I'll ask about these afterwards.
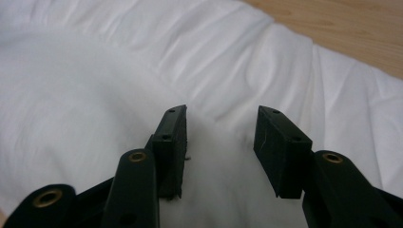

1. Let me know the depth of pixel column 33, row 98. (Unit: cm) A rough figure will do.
Measured from the camera, pixel column 33, row 98 is 17 centimetres away.
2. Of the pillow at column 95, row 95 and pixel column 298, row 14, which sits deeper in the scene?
Comparing how far the pillow at column 95, row 95 and pixel column 298, row 14 are from the camera, the farther is pixel column 298, row 14.
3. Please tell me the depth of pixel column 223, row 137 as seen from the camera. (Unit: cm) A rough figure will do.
The z-distance from the camera to pixel column 223, row 137 is 14 centimetres.
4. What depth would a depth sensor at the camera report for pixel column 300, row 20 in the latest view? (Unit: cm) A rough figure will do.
Relative to the camera, pixel column 300, row 20 in the latest view sits at a depth of 25 centimetres.
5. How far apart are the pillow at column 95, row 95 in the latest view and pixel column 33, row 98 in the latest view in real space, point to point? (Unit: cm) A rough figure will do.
The distance separating the pillow at column 95, row 95 in the latest view and pixel column 33, row 98 in the latest view is roughly 5 centimetres.
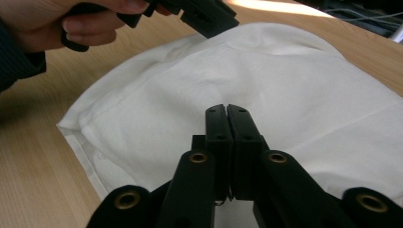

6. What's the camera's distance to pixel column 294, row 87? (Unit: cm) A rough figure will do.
From where the picture was taken, pixel column 294, row 87 is about 16 centimetres away.
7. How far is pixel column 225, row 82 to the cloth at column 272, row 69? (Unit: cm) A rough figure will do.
The estimated distance from the cloth at column 272, row 69 to pixel column 225, row 82 is 4 centimetres.
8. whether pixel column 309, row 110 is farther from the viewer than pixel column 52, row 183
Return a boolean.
False
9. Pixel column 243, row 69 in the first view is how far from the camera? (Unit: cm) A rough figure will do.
The image puts pixel column 243, row 69 in the first view at a depth of 18 centimetres.
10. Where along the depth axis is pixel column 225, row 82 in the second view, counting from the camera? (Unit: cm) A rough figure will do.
The distance from the camera to pixel column 225, row 82 in the second view comes out to 16 centimetres.
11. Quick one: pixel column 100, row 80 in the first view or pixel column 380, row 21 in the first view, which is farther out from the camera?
Measured from the camera, the farther of pixel column 380, row 21 in the first view and pixel column 100, row 80 in the first view is pixel column 380, row 21 in the first view.
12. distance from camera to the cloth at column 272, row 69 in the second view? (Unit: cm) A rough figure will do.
In camera coordinates, the cloth at column 272, row 69 in the second view has a depth of 17 centimetres.
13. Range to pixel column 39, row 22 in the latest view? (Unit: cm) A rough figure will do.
The estimated depth of pixel column 39, row 22 in the latest view from the camera is 16 centimetres.
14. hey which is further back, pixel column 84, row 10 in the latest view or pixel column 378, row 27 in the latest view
Of pixel column 84, row 10 in the latest view and pixel column 378, row 27 in the latest view, the camera is farther from pixel column 378, row 27 in the latest view.
